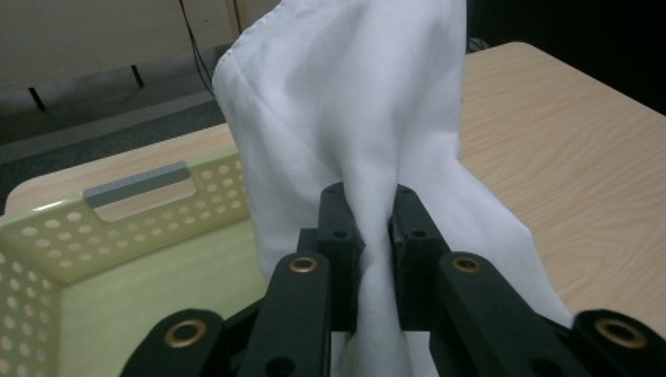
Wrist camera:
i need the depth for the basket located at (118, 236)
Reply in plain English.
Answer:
From where the picture was taken, the basket located at (118, 236) is about 12 inches away.
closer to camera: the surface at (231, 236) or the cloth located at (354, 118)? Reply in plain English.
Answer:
Comparing the surface at (231, 236) and the cloth located at (354, 118), the smaller distance from the camera belongs to the cloth located at (354, 118).
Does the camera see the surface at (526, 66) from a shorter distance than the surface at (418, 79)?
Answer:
No
